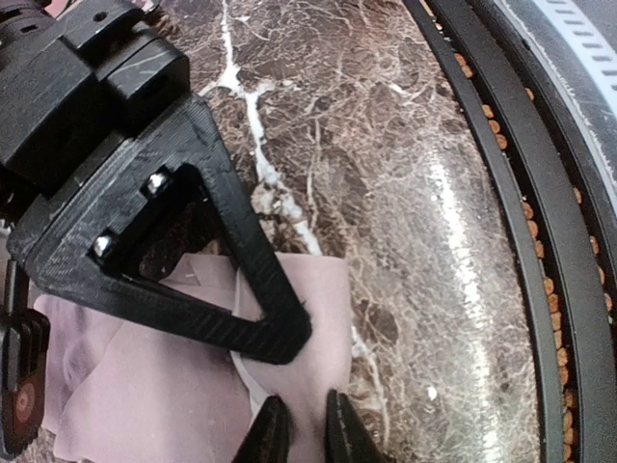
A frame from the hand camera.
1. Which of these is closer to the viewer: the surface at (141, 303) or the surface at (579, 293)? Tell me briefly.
The surface at (141, 303) sits closer.
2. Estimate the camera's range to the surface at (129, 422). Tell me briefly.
4.5 in, roughly.
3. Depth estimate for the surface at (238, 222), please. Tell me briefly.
Estimated at 3.4 in.
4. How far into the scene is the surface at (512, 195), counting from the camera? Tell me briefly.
The depth is 4.6 in.
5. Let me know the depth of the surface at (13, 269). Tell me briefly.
Roughly 3.2 in from the viewpoint.
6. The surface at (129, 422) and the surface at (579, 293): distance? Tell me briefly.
They're about 7.7 in apart.
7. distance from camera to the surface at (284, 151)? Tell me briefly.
About 5.8 in.
